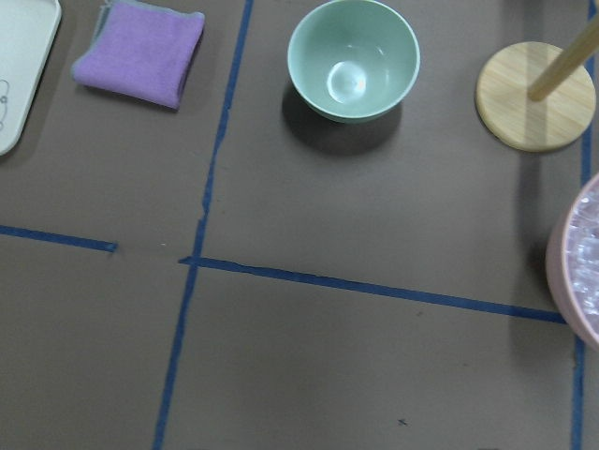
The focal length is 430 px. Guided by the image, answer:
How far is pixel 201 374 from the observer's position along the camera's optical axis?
0.44m

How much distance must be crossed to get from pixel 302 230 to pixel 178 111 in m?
0.20

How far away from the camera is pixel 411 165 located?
477 mm

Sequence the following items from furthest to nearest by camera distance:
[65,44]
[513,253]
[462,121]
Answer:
[65,44] > [462,121] > [513,253]

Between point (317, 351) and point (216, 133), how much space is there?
26.4 centimetres

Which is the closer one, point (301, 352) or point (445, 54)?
point (301, 352)

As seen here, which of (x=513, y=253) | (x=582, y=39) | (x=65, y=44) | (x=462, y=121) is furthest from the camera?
(x=65, y=44)

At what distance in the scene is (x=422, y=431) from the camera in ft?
1.39

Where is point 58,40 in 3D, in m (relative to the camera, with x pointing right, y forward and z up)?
(-0.296, 0.527, 0.223)

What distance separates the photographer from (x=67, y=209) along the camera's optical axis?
1.588ft

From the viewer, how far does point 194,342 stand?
0.45 meters

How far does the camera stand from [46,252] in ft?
1.56

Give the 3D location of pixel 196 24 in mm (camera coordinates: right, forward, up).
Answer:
(-122, 504, 231)

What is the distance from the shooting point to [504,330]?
43.8 cm

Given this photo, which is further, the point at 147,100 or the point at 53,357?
the point at 147,100

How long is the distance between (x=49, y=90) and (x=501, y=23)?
539mm

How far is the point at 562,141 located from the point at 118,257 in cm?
49.6

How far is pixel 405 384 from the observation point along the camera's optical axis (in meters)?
0.43

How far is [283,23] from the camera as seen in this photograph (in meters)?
0.52

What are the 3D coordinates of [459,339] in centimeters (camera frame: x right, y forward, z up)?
(16.1, 43.9, -11.8)

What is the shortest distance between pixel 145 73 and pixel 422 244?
1.190 feet

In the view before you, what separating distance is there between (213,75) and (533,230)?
1.297 ft

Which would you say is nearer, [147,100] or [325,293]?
[325,293]
